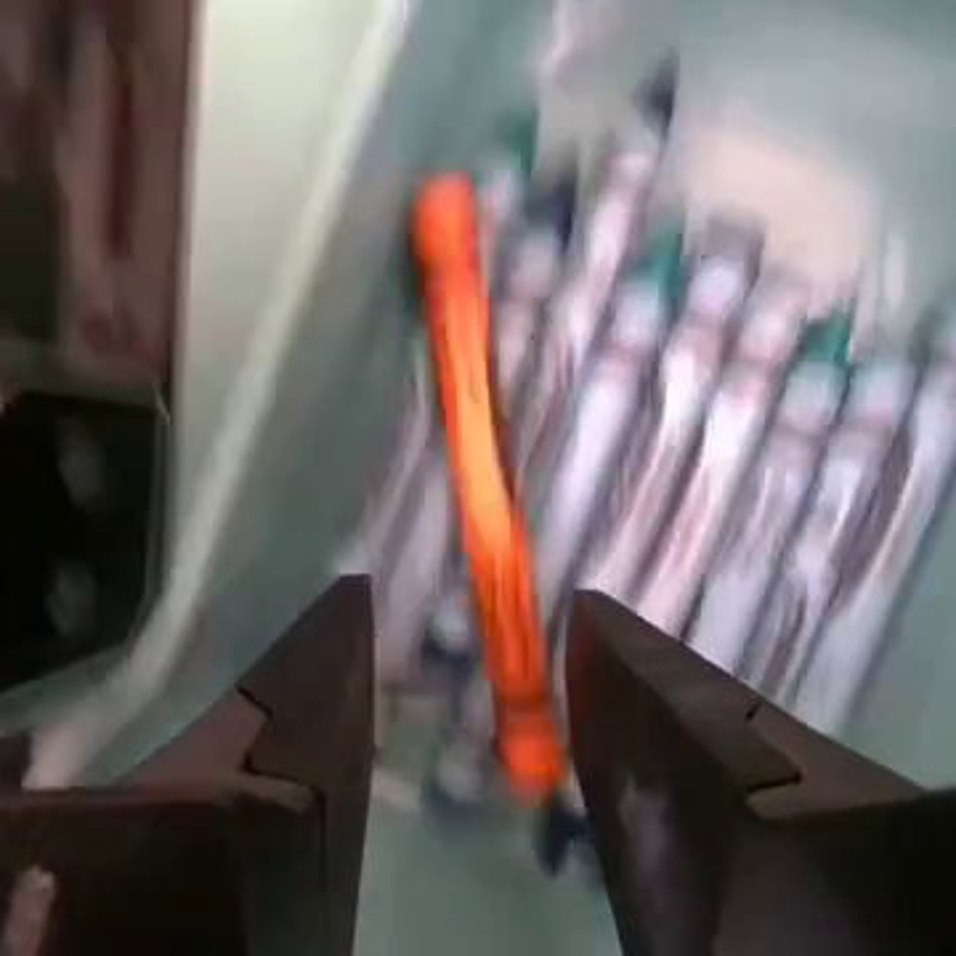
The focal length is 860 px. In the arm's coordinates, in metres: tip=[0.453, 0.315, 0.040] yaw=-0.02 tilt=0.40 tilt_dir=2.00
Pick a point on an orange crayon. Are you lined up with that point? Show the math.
Orange crayon: at (481, 590)
Spot straight below the gripper: (474, 617)
Gap right in the picture ≈ 0.001 m
Gap up in the picture ≈ 0.004 m
Picture right, in the arm's axes = (cos(yaw), sin(yaw)) = (cos(-0.02), sin(-0.02)) = (1.000, -0.020)
Picture up, in the arm's axes = (-sin(yaw), cos(yaw)) = (0.020, 1.000)
Move = gap right * picture right + gap up * picture up = 0.001 * (1.000, -0.020) + 0.004 * (0.020, 1.000) = (0.001, 0.004) m
Goal = tip + move = (0.453, 0.315) + (0.001, 0.004) = (0.454, 0.319) m
Length of the move = sqrt(0.001^2 + 0.004^2) = 0.004 m
Lined up (within 0.02 m)? 0.004 < 0.02, so yes
